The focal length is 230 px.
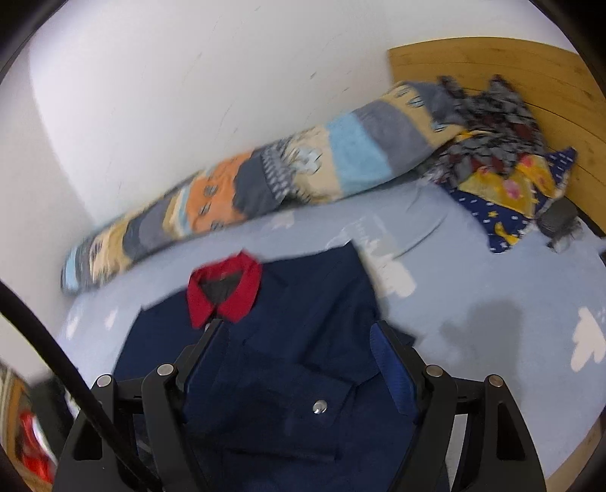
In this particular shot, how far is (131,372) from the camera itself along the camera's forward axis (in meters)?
0.33

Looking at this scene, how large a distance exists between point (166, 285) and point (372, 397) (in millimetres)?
547

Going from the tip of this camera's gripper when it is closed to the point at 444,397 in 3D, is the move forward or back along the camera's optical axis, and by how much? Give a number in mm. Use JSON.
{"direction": "back", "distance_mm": 75}

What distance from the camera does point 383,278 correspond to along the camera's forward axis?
34.4cm

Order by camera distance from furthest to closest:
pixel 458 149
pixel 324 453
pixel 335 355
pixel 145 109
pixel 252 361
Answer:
1. pixel 145 109
2. pixel 458 149
3. pixel 252 361
4. pixel 335 355
5. pixel 324 453

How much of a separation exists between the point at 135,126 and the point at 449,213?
1.35 metres

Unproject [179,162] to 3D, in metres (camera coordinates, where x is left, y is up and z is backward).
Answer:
(0.617, 0.505, -1.011)

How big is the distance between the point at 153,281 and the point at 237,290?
362 mm

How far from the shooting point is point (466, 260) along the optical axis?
1.005ft

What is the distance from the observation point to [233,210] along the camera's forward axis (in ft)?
2.02

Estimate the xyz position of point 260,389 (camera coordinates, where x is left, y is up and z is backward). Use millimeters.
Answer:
(49, -162, -257)

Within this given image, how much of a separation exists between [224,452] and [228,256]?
42.5cm

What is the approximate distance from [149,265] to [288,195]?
518 mm

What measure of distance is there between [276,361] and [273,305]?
0.325ft

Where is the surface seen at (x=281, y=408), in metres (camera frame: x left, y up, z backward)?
(0.022, -0.174, -0.233)

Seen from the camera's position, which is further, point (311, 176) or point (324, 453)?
point (311, 176)

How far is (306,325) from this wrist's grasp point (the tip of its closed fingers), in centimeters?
17.8

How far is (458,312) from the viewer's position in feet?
0.84

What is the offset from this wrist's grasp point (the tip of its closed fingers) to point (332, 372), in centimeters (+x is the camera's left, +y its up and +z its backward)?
(-3.7, -9.3, -11.5)

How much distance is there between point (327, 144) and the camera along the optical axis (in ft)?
1.83

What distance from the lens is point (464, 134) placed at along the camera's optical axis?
35.9cm

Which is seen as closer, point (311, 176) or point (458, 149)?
point (458, 149)

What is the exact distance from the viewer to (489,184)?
0.30m

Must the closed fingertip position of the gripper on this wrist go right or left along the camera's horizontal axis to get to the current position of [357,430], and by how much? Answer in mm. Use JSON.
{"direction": "right", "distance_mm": 58}

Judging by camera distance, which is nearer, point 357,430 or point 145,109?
point 357,430

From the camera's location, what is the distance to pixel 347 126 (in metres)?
0.56

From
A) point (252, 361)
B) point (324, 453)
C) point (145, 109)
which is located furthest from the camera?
point (145, 109)
